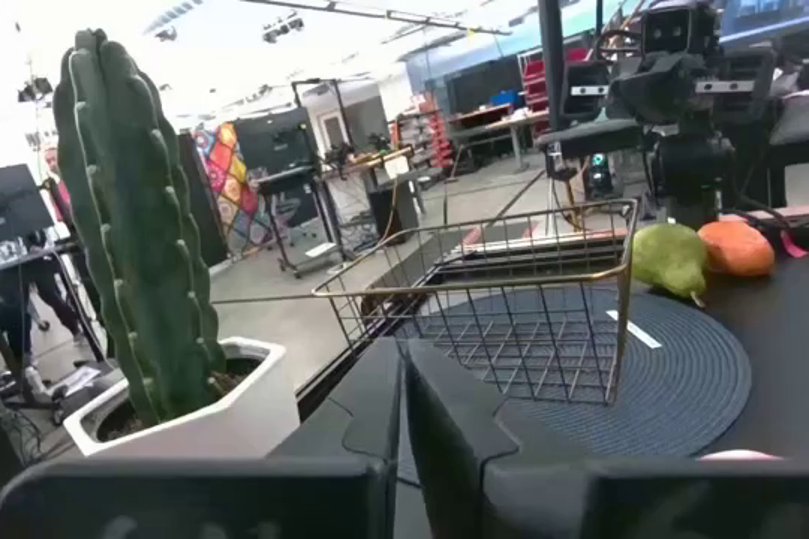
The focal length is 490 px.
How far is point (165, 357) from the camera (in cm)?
28.5
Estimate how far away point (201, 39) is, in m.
4.285
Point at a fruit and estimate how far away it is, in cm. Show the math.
Position in the image: (668, 244)
Endpoints: (667, 289), (671, 223)
Size in the image = sqrt((671 - 667)^2 + (289 - 223)^2) = 66 px
Real size ≈ 6.3 cm
Depth = focal length * real size / size in the image = 490 * 6.3 / 66 = 46.8 cm
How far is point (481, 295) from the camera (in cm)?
56.5
